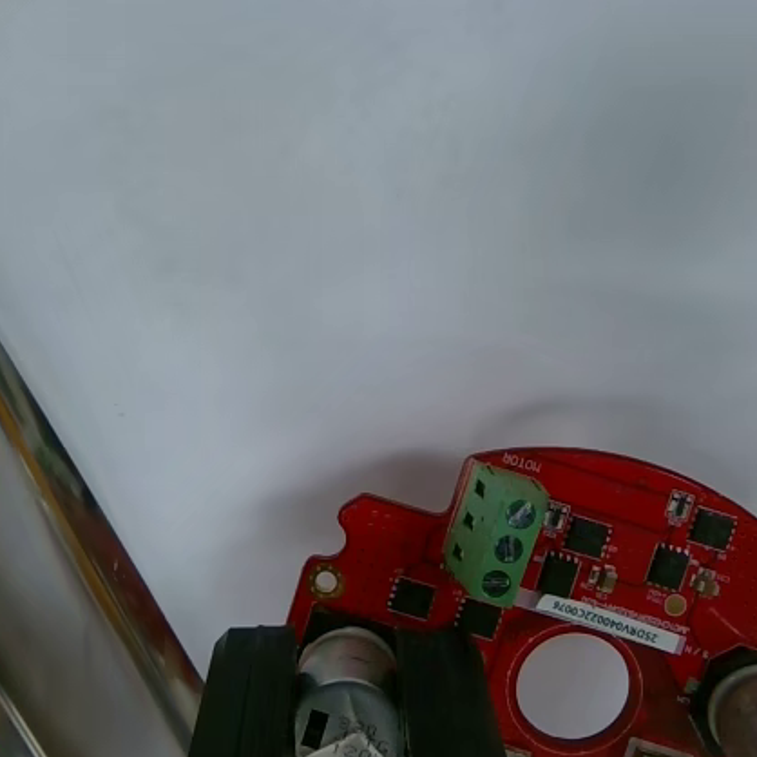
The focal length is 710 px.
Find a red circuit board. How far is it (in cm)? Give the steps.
Position in the image: (747, 591)
Endpoints: (518, 750), (726, 500)
Size in pixels = √((726 − 518)² + (750 − 500)²) = 325 px
Actual size ≈ 5.2 cm
Distance = focal length × actual size ÷ size in pixels = 710 × 5.2 ÷ 325 = 11.4 cm
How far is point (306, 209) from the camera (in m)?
0.12
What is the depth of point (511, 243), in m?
0.12
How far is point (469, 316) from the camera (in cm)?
12.5
